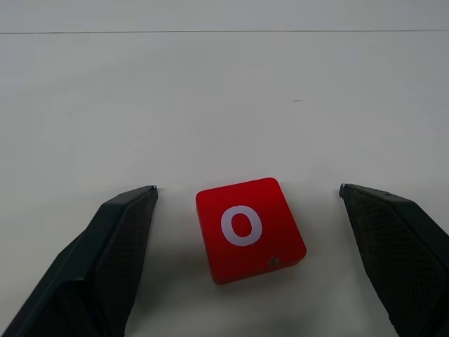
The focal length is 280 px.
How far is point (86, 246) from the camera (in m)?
0.06
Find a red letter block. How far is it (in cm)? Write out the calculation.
Position in the image: (251, 236)
Endpoints: (239, 184), (261, 272)
Span in the image = √((261 - 239)² + (272 - 184)²) = 91 px
Physical span ≈ 3.2 cm
Depth = focal length · physical span / span in the image = 280 · 3.2 / 91 = 9.8 cm
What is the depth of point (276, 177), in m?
0.12
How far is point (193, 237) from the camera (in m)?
0.10
